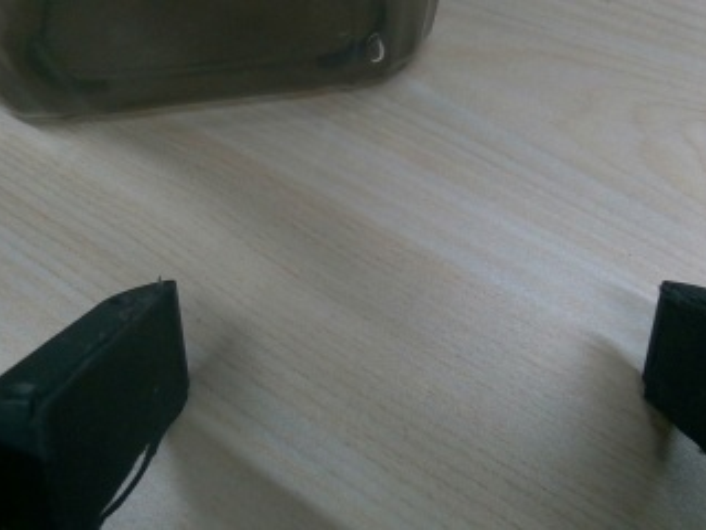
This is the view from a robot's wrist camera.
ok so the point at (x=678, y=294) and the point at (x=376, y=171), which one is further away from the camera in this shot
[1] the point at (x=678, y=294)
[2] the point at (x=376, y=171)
[2]
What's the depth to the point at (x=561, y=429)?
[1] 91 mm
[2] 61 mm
[1]
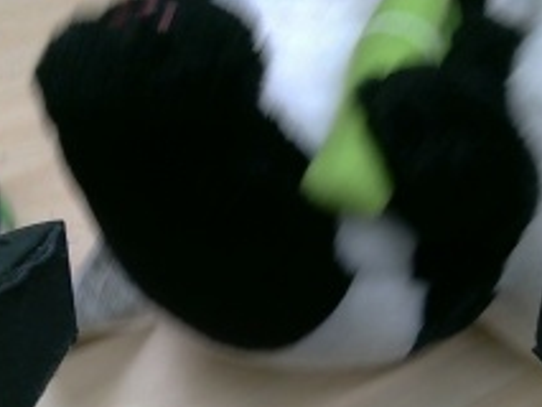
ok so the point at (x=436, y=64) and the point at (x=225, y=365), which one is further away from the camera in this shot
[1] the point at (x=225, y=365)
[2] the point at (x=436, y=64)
[1]
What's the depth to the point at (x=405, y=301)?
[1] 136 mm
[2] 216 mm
[1]
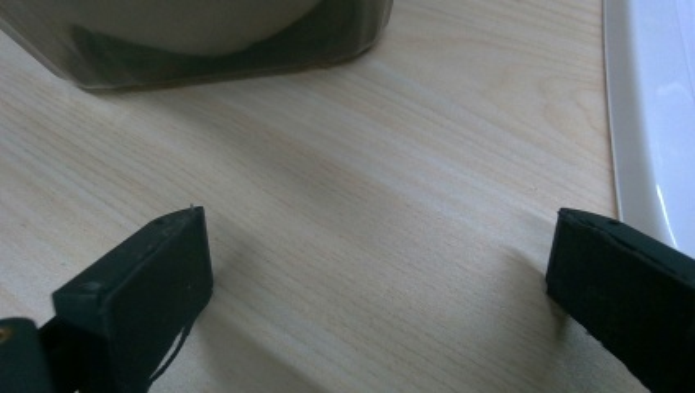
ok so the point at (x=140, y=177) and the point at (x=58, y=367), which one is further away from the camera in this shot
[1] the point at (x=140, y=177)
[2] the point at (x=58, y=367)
[1]
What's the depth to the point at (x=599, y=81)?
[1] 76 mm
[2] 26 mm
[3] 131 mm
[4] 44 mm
[3]
